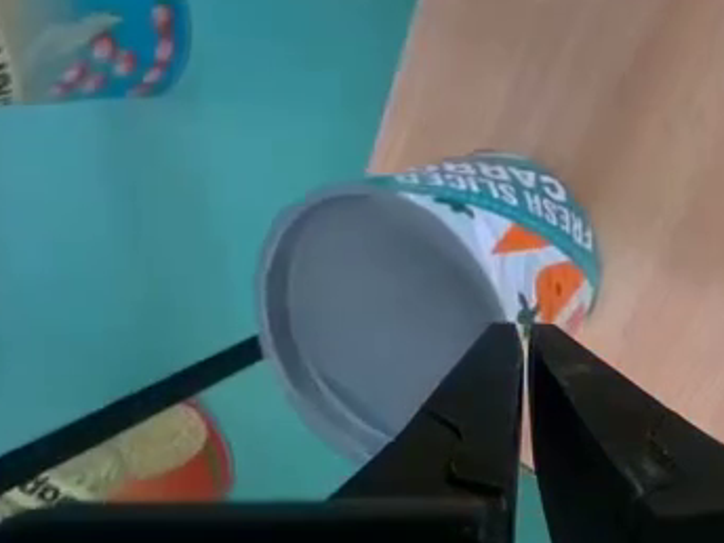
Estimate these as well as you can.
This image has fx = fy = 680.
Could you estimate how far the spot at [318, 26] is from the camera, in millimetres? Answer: About 255 millimetres.
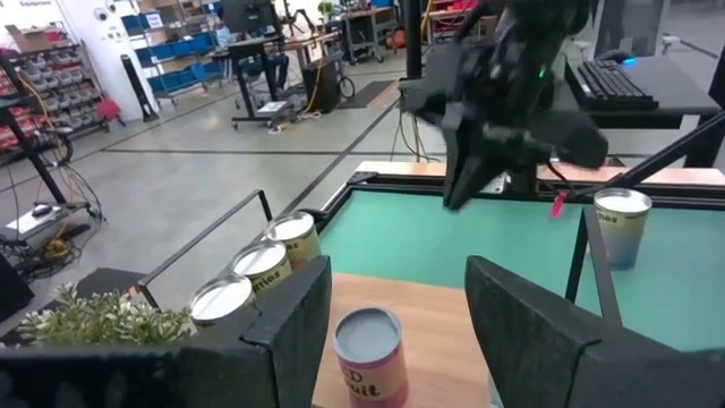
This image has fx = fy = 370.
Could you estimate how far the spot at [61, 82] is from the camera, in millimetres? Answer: About 4648 millimetres.
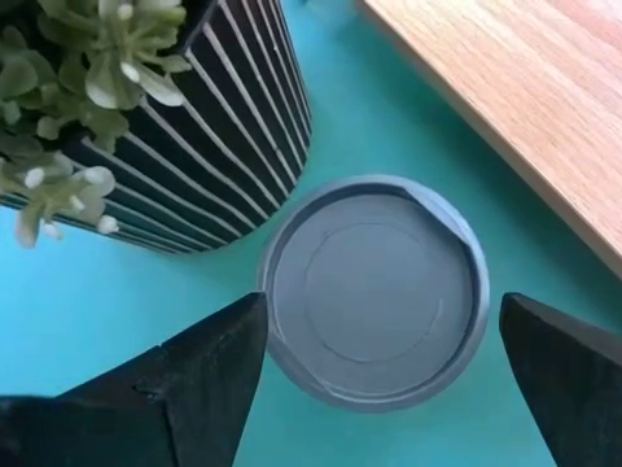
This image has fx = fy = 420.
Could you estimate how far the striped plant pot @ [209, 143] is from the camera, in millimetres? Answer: About 131 millimetres.
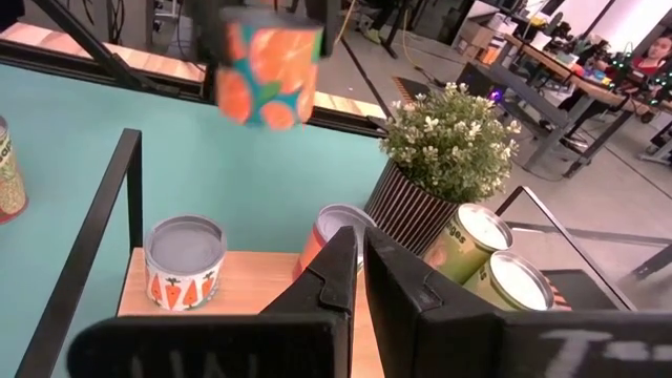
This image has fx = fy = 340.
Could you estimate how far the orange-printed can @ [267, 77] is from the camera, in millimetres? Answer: About 195 millimetres.
